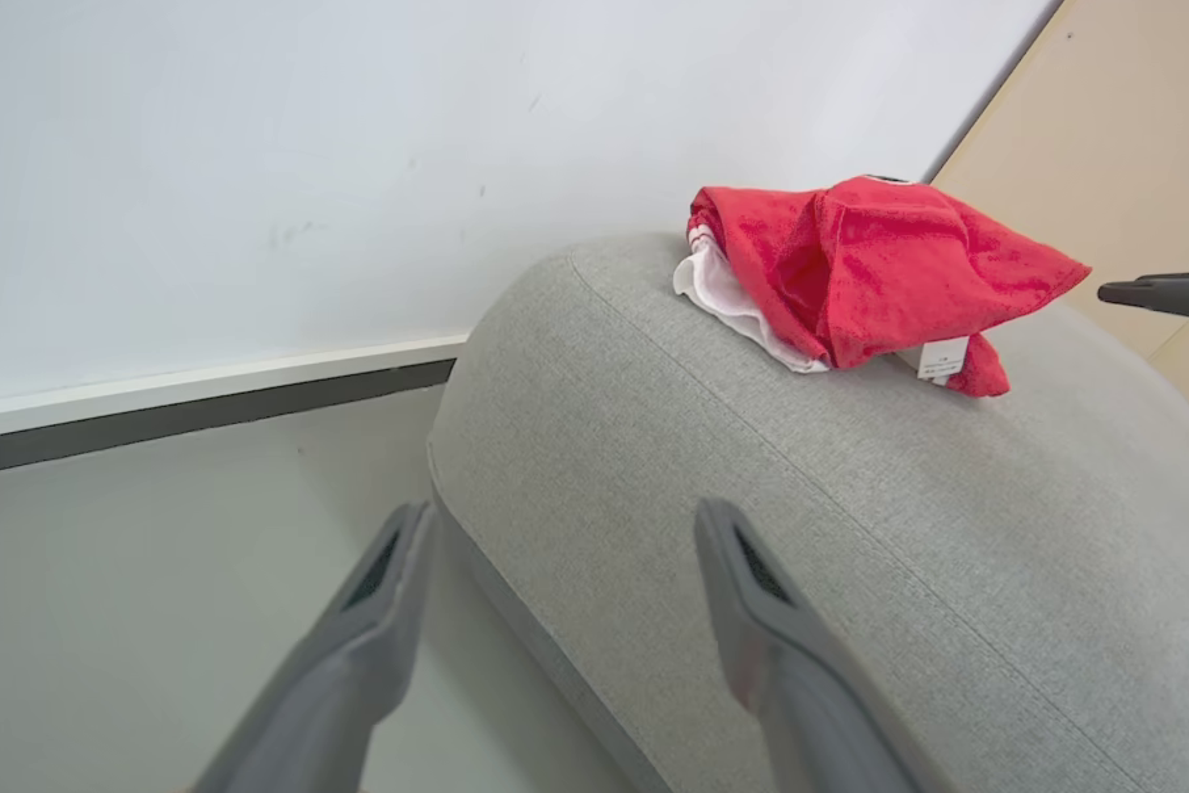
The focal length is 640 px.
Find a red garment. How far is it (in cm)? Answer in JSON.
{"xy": [879, 268], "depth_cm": 37.4}
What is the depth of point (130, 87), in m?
0.393
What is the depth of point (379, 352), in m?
0.708
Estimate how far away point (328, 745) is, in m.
0.067
